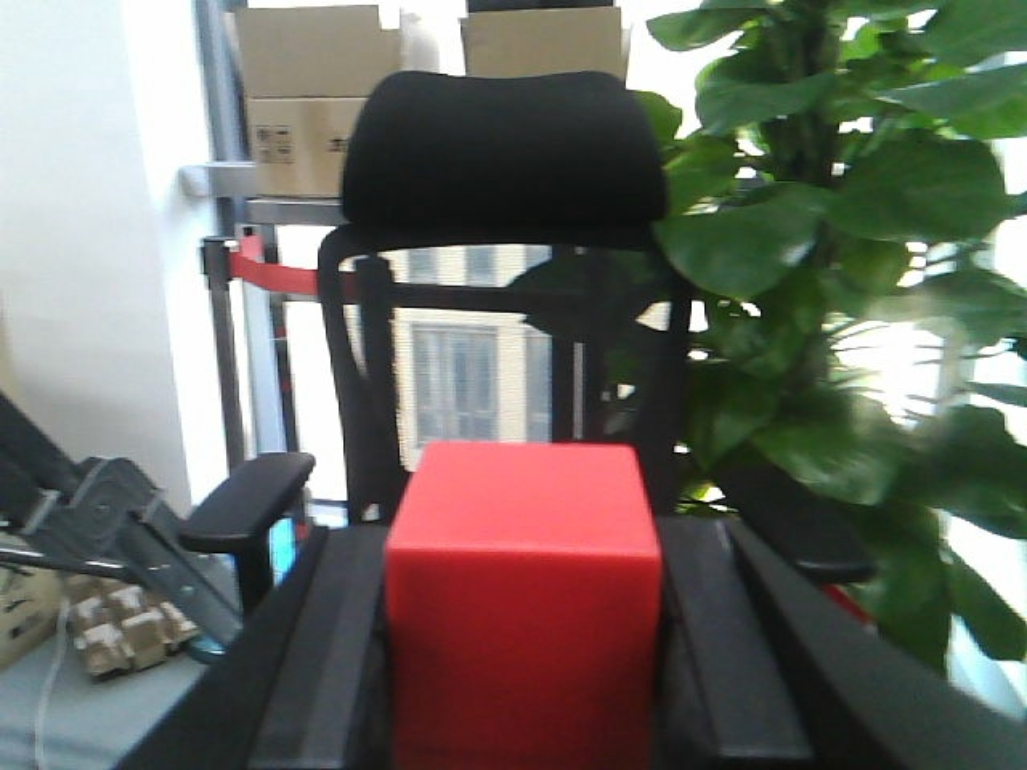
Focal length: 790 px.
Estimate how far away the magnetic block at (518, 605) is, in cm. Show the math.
Real span ≈ 3.0 cm
Endpoints: (385, 605), (660, 605)
Apparent span = 660 - 385 = 275 px
Depth = focal length · real span / apparent span = 790 · 3.0 / 275 = 8.6 cm
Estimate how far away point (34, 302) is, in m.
1.73
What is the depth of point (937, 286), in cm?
93.9
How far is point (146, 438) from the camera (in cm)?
178.1
